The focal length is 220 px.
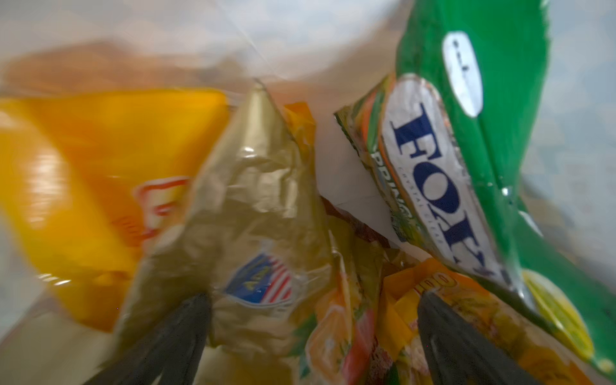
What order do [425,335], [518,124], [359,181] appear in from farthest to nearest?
[359,181] > [425,335] > [518,124]

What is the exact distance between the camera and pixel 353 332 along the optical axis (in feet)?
0.390

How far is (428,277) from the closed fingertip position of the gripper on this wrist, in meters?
0.105

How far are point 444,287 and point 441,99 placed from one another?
0.408 ft

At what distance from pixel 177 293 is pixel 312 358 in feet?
0.234

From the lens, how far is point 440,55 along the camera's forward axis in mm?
65

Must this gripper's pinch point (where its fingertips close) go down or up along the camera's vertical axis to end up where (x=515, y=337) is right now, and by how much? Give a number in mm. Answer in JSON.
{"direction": "down", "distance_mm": 24}

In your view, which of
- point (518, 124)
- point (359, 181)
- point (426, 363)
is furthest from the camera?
point (359, 181)

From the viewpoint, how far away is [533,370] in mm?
97

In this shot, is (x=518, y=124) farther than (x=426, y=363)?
No

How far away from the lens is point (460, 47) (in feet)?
0.207

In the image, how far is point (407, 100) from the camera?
0.077 m

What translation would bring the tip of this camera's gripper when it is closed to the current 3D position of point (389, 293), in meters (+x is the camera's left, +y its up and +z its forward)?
(-0.054, -0.021, 0.056)

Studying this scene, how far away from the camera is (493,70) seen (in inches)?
2.47

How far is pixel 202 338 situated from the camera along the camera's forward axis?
89mm

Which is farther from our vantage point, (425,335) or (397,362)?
(397,362)

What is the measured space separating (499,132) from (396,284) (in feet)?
0.400

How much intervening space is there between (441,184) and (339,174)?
0.403 feet

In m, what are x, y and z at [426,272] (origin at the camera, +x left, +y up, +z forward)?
(-0.085, -0.062, 0.160)

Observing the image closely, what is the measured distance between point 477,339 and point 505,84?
7.3cm

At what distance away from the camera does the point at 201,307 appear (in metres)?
0.087

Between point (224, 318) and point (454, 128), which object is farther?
point (224, 318)

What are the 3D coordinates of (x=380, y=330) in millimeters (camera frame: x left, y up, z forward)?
(-46, -92, 143)

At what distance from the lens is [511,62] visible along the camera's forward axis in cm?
6.2

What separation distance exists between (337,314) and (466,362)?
0.194ft

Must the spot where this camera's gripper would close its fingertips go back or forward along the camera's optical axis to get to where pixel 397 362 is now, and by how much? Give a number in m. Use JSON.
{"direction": "forward", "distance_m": 0.040}

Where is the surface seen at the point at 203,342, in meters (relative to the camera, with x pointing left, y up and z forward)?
(0.045, -0.062, 0.090)
